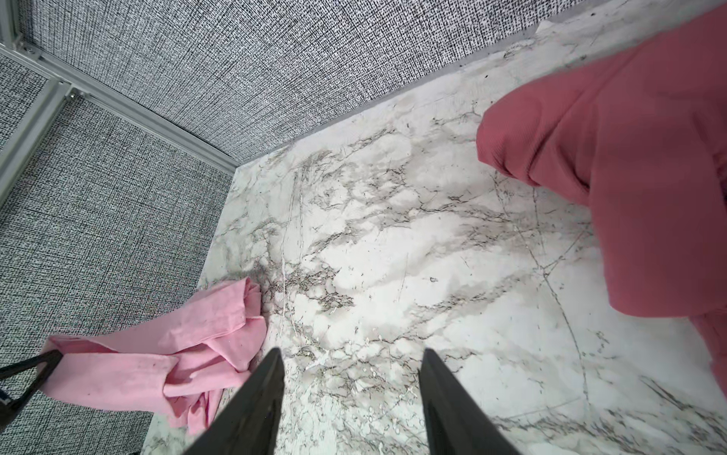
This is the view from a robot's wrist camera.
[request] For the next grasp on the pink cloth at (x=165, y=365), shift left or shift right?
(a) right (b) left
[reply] (b)
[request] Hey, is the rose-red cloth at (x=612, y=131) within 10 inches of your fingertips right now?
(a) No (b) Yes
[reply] (b)
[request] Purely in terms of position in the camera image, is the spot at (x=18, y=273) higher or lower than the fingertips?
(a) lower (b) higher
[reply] (b)
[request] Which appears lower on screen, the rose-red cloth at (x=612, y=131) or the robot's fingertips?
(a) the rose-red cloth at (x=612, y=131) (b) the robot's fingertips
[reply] (b)
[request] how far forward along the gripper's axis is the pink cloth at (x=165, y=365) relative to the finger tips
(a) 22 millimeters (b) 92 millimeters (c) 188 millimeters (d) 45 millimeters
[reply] (c)
